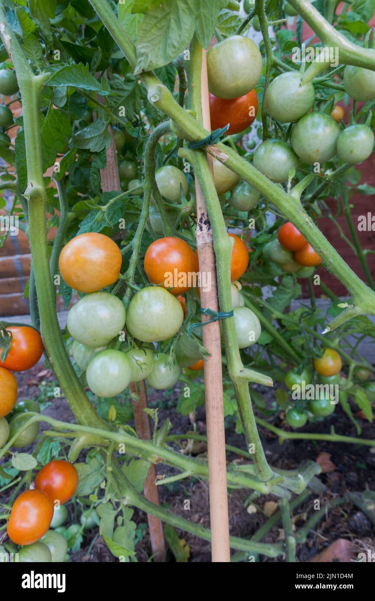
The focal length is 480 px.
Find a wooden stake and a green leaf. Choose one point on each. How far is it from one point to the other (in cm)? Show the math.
Wooden stake: pixel (213, 367), depth ≈ 44.6 cm
Green leaf: pixel (77, 79), depth ≈ 43.8 cm
Difference in the image plane ≈ 29.5 cm
Depth difference = 44.6 - 43.8 = 0.8 cm
Straight-line distance = √(difference in the image plane² + depth difference²) = √(29.5² + 0.8²) = 29.5 cm
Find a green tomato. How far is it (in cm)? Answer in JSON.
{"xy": [234, 66], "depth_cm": 41.9}
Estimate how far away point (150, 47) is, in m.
0.371
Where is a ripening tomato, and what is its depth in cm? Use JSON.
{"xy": [90, 262], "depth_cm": 41.1}
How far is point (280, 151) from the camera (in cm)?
44.2
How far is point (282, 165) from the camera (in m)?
0.441
